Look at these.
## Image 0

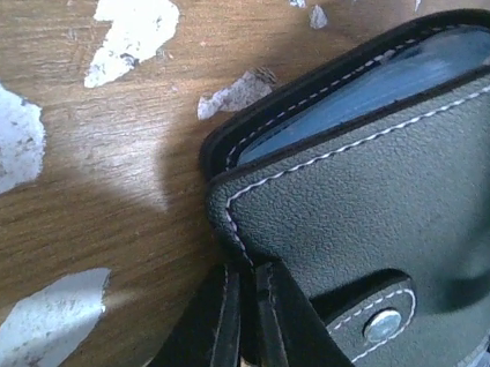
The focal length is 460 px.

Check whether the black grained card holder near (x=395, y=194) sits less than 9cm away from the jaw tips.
yes
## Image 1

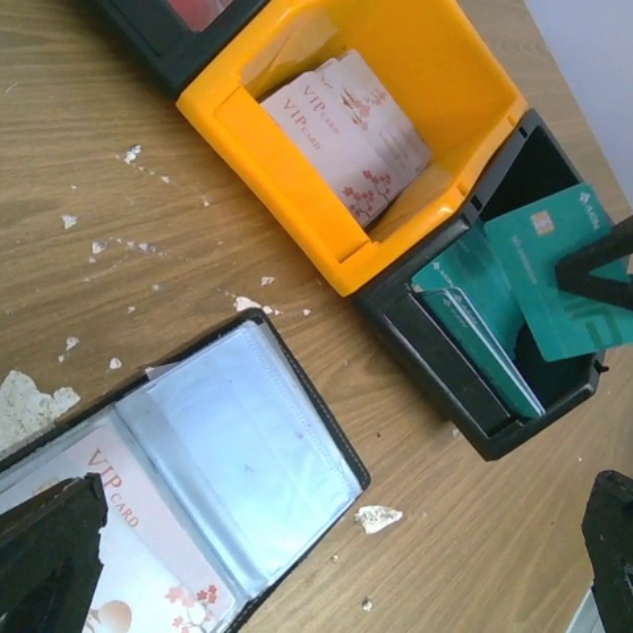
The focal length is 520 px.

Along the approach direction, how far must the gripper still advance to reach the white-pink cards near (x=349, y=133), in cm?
25.1cm
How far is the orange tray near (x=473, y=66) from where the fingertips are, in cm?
30.4cm
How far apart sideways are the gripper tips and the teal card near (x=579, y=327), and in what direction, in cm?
12.2cm right
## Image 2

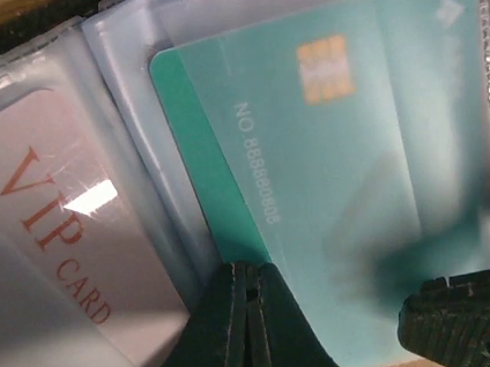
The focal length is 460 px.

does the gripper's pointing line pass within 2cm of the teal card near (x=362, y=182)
no
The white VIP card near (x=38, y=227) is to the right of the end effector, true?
no
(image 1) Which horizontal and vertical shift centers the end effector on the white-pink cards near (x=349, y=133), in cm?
0.5cm right, 4.1cm up
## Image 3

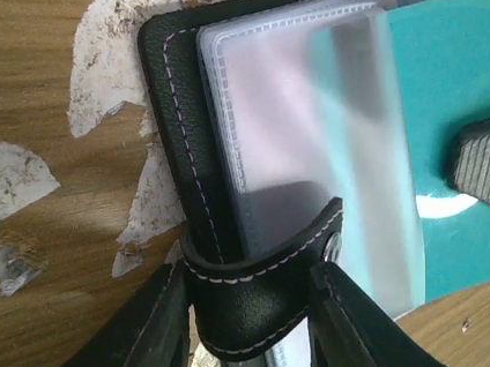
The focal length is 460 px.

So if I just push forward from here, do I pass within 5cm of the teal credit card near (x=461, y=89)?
no
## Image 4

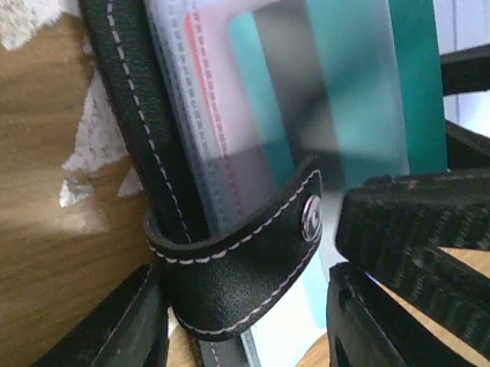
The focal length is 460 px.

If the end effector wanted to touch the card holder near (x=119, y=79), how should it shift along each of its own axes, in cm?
2.3cm left, 4.6cm up, 0.4cm forward
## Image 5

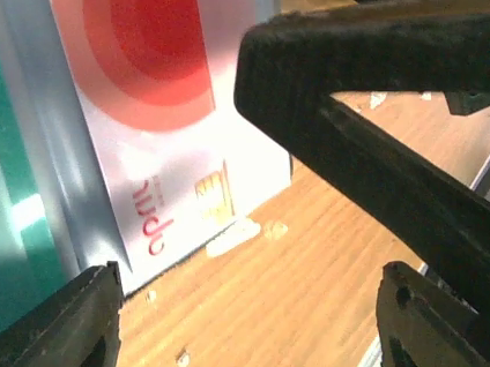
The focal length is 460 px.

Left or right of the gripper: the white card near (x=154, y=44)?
left
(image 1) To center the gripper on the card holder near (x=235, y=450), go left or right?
left
